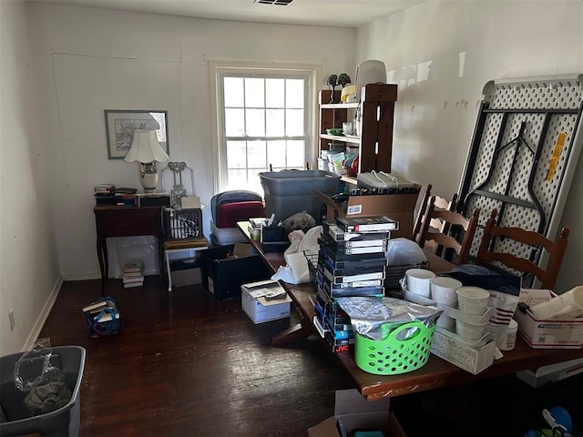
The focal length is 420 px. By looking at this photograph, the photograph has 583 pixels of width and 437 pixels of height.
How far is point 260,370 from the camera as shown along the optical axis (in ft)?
8.16

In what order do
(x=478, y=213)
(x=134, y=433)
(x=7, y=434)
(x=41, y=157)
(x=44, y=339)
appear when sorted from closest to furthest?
(x=7, y=434), (x=134, y=433), (x=478, y=213), (x=44, y=339), (x=41, y=157)

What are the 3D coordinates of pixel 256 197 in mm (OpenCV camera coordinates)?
(-345, -211, 4160)

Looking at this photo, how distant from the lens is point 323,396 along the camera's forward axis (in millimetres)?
2260

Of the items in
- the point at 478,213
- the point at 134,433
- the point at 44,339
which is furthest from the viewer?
the point at 44,339

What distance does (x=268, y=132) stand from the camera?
430 centimetres

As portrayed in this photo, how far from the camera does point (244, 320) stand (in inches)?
123

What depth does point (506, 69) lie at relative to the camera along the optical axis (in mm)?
2469

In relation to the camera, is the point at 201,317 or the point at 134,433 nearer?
the point at 134,433

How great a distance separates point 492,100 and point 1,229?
297cm

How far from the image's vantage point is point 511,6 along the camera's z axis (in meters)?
2.40

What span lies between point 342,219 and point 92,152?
10.1 feet

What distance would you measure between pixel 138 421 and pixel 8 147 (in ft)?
6.15

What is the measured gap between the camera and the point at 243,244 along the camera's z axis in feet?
12.5

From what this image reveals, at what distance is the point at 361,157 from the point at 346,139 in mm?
394

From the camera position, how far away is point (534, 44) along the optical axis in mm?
2277

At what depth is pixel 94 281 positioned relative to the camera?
3908 mm

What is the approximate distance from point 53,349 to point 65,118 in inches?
91.4

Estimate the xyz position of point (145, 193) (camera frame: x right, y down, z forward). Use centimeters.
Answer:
(-131, -23, 380)

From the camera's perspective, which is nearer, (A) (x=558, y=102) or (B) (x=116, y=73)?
(A) (x=558, y=102)

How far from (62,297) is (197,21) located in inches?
105

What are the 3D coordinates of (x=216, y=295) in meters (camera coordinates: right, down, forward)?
(-0.62, 0.63, 3.48)

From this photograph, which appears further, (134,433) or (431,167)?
(431,167)
